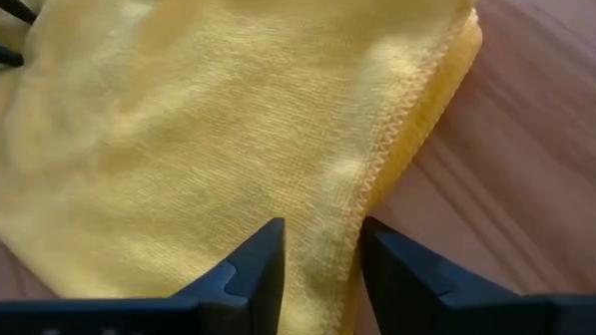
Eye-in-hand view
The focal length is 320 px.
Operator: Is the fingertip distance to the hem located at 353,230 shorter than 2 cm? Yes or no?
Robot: Yes
